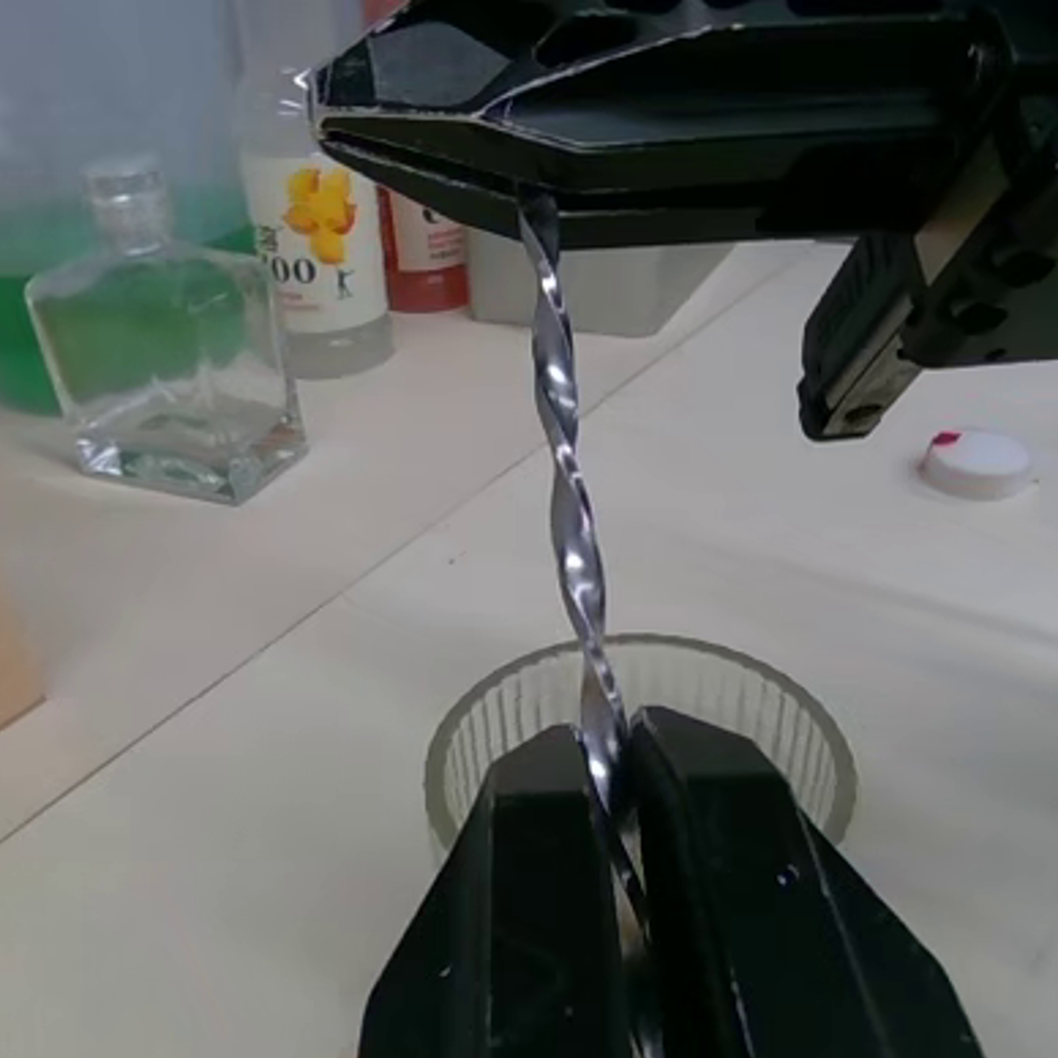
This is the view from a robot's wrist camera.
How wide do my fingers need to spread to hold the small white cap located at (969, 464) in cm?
3.9
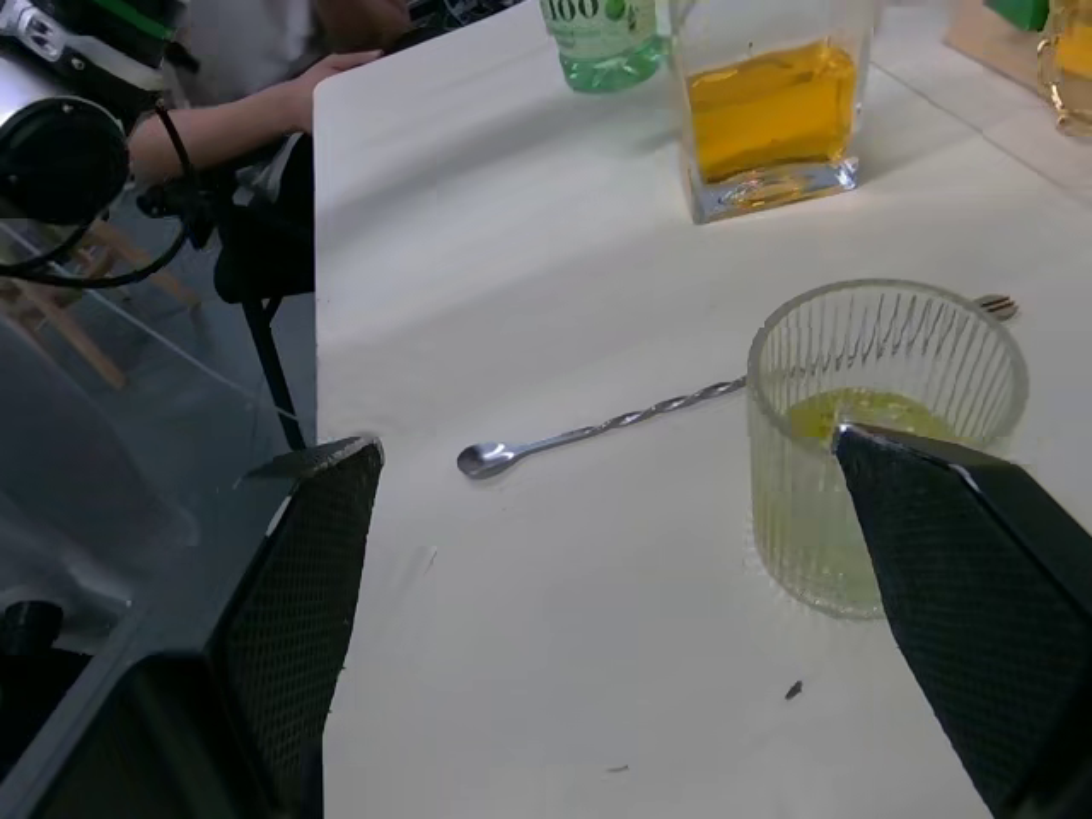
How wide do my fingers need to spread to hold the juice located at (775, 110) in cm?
7.8
